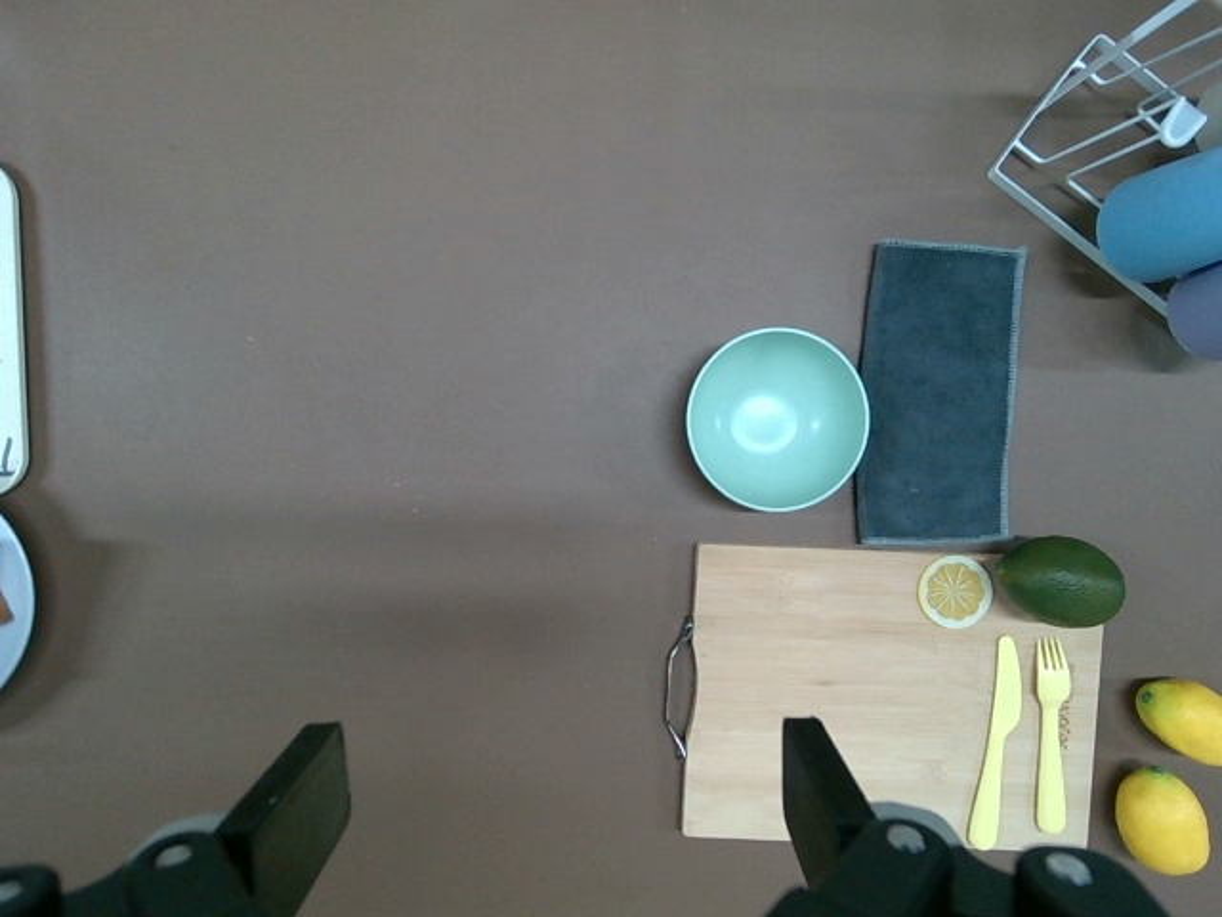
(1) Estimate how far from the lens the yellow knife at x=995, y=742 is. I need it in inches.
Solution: around 23.1in
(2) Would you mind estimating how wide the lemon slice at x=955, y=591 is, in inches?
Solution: around 2.3in
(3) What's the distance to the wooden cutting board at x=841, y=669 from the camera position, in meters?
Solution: around 0.584m
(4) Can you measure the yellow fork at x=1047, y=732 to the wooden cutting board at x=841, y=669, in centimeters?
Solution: around 17.5cm
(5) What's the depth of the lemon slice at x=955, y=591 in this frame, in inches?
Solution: around 22.8in
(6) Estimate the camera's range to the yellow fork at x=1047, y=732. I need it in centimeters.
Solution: around 58.6cm
